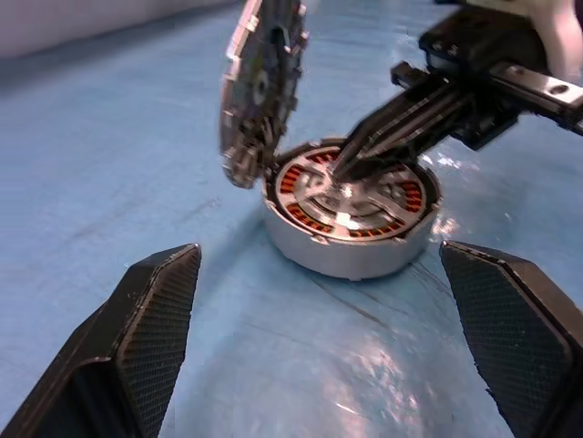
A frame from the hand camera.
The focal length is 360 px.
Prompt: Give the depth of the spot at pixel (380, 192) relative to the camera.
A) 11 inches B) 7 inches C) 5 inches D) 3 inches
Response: B

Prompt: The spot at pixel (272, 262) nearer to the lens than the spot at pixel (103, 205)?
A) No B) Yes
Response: B

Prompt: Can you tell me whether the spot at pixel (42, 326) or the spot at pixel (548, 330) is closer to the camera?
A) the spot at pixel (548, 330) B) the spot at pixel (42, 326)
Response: A

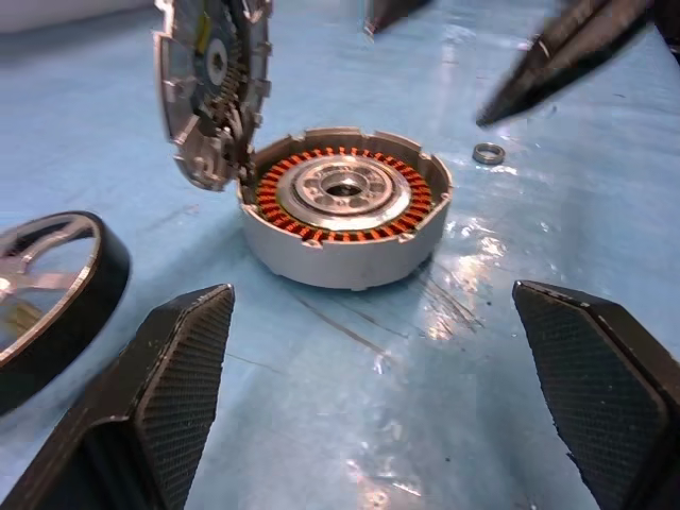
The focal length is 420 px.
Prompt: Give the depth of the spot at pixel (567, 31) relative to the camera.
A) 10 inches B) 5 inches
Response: B

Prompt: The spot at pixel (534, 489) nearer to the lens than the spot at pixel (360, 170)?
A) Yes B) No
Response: A

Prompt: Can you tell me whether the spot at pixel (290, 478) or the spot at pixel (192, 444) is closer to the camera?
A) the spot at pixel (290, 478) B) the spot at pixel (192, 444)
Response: B

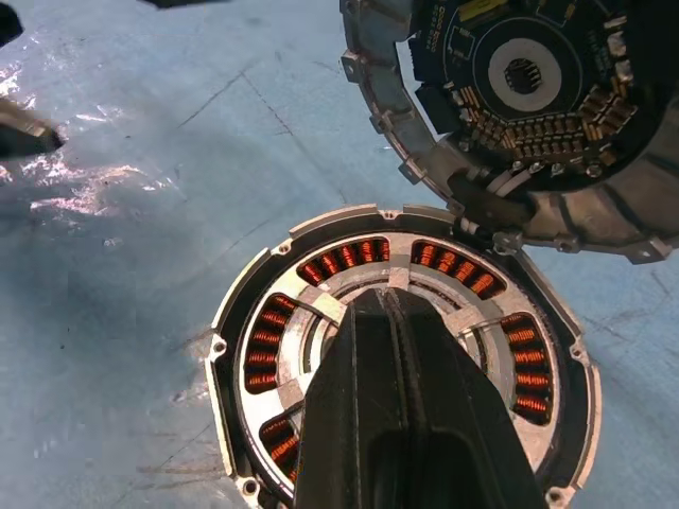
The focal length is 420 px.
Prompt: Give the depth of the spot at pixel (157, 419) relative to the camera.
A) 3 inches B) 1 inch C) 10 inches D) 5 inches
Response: D

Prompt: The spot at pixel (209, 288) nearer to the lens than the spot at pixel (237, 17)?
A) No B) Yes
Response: B

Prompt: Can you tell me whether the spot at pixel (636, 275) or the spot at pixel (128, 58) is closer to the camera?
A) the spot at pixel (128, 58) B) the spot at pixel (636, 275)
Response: B

